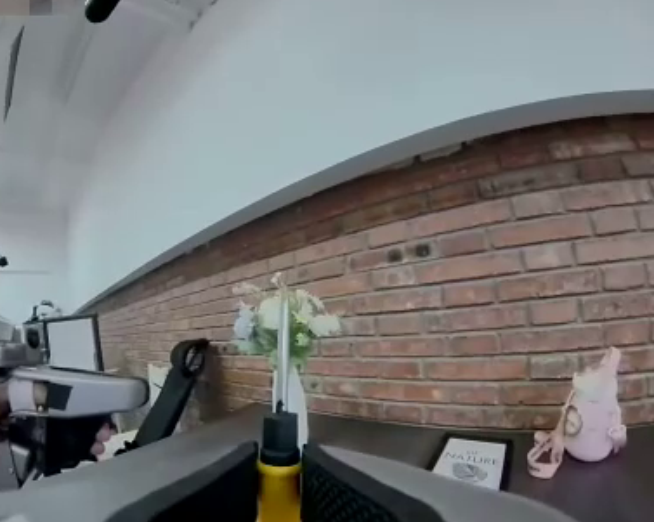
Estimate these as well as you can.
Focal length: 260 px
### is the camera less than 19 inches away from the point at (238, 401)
no

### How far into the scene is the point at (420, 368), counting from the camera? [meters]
0.615 meters

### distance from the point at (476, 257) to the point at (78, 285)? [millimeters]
3563 millimeters

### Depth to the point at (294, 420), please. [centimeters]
9.7 centimeters

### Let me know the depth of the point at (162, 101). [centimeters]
126.4 centimeters

